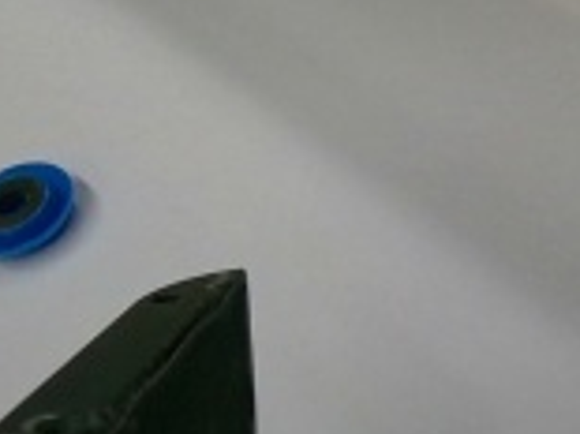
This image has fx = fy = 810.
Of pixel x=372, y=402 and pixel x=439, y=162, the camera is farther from pixel x=439, y=162.
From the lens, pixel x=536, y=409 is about 16 cm away.
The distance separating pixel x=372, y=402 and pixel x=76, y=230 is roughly 9 cm.
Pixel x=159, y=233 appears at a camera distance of 22 cm.
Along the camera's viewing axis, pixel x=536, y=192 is 19 cm out.
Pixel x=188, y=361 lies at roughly 8 cm from the camera.
